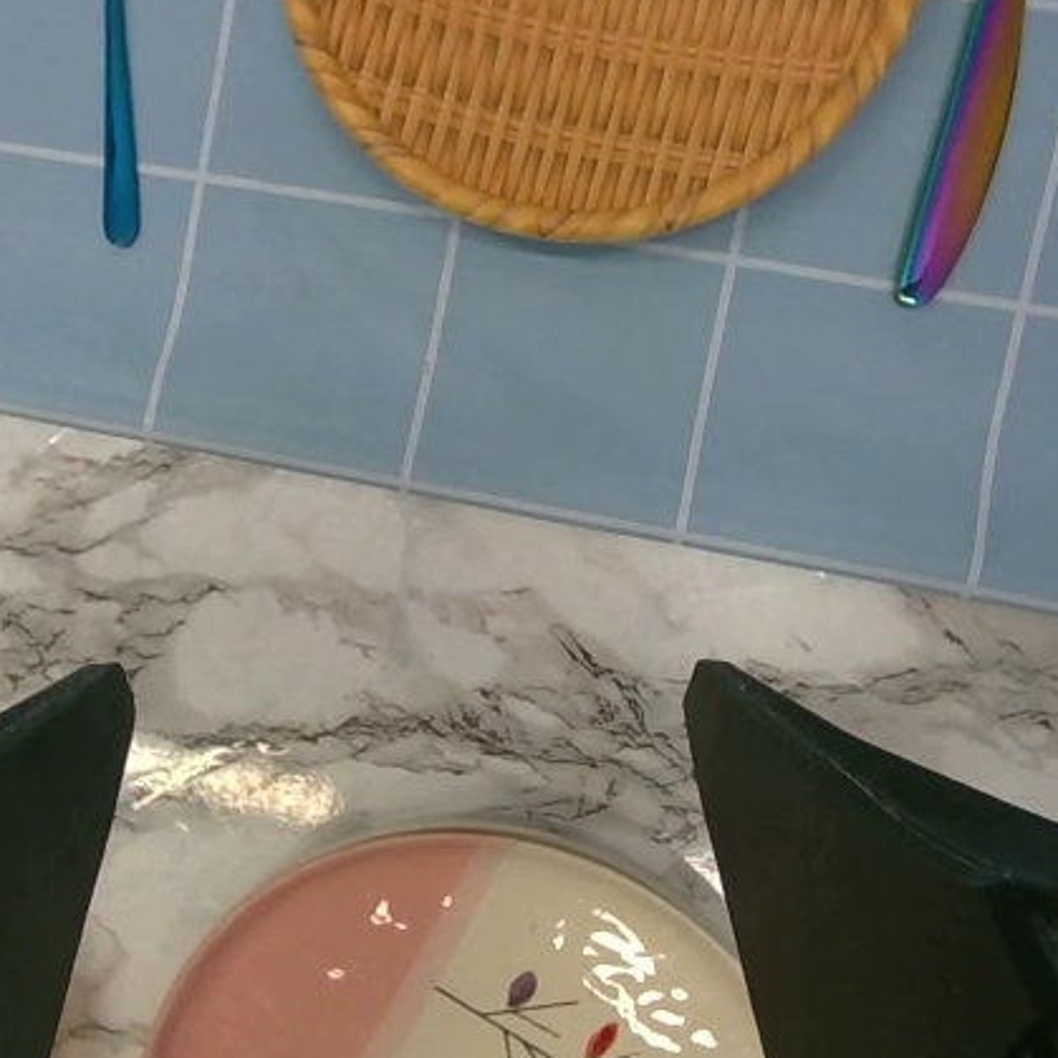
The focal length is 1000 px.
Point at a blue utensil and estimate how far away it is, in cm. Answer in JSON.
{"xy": [119, 215], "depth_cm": 31.1}
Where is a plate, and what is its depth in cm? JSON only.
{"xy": [440, 991], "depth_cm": 29.6}
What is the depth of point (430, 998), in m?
0.296
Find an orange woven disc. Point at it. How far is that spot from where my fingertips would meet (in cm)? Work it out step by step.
Where the fingertips would meet: pixel (403, 687), depth ≈ 14.9 cm
Orange woven disc: pixel (551, 89), depth ≈ 28.1 cm
Ahead = object depth − fingertip depth = 28.1 − 14.9 = 13.2 cm
Right of the fingertips ≈ 3.7 cm
Down from the fingertips ≈ -15.3 cm
Straight-line distance = √(ahead² + right² + down²) = √(13.2² + 3.7² + (-15.3)²) = 20.5 cm
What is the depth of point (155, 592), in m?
0.319
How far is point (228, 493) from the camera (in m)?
0.314
